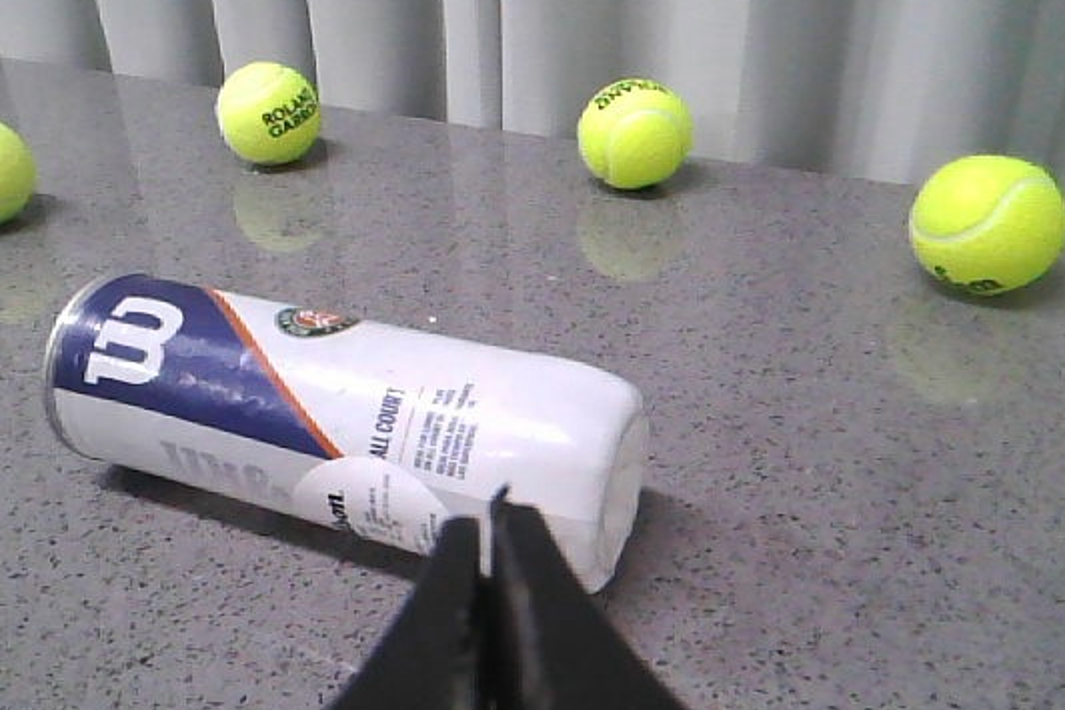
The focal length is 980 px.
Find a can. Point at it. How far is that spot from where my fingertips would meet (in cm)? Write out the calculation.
Where the fingertips would meet: at (499, 585), depth ≈ 11.7 cm
Can: at (345, 423), depth ≈ 31.1 cm
Ahead = object depth − fingertip depth = 31.1 − 11.7 = 19.4 cm
Right of the fingertips ≈ -4.4 cm
Down from the fingertips ≈ 0.2 cm
Total distance = √(ahead² + right² + down²) = √(19.4² + (-4.4)² + 0.2²) = 19.9 cm
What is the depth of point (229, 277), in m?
0.54
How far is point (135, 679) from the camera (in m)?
0.31
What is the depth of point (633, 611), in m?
0.32
